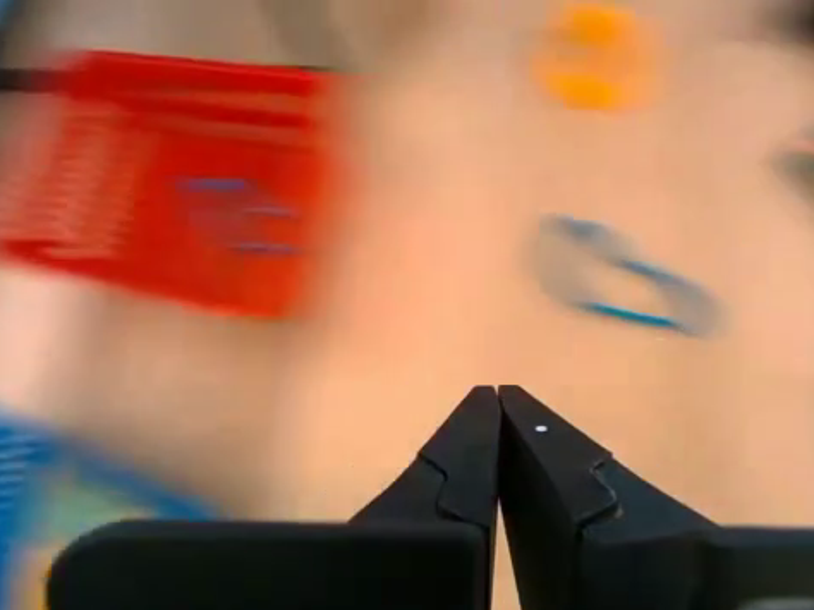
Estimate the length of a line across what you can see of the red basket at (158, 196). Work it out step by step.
True size ≈ 11.7 cm
Opposite edges: (136, 289), (188, 61)
Apparent size = √((188 − 136)² + (289 − 61)²) = 234 px
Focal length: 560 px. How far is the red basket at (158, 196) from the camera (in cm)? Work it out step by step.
Distance = focal length × true size / apparent size = 560 × 11.7 / 234 = 28.0 cm
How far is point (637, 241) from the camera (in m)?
0.26
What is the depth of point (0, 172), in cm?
32.6
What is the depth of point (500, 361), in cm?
25.1
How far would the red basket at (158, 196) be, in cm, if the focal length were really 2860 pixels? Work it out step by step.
Distance = focal length × true size / apparent size = 2860 × 11.7 / 234 = 143.0 cm
